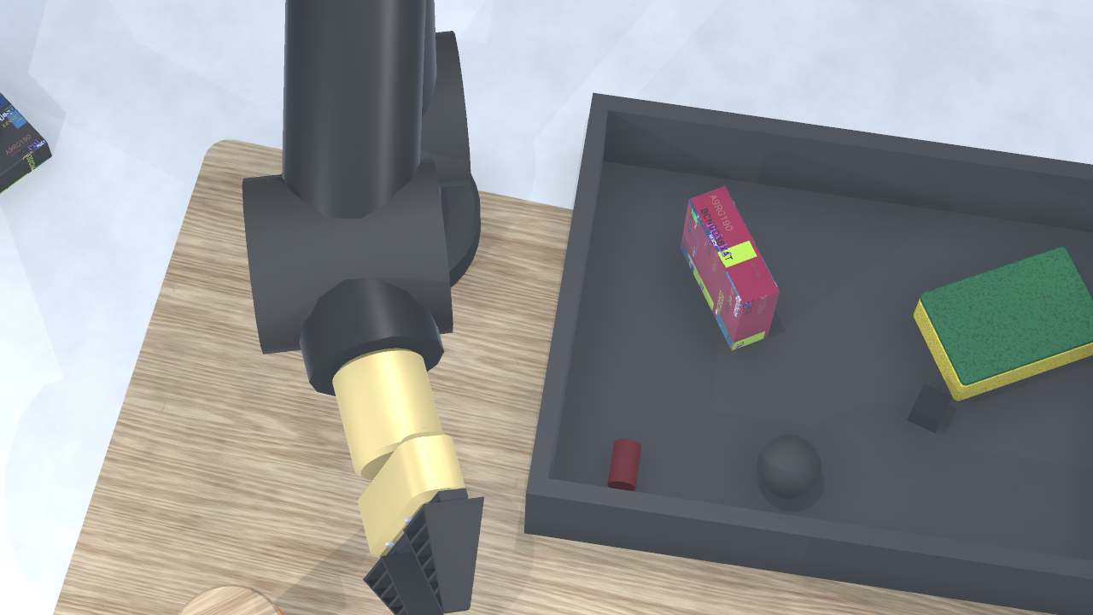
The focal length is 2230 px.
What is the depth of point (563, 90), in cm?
163.4
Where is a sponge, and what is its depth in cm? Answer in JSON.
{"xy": [1008, 323], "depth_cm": 152.1}
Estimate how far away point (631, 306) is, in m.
1.557
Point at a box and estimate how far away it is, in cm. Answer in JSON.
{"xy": [728, 268], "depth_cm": 148.7}
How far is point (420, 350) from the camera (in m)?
1.231
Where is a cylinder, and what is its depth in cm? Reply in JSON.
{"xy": [624, 465], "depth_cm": 148.5}
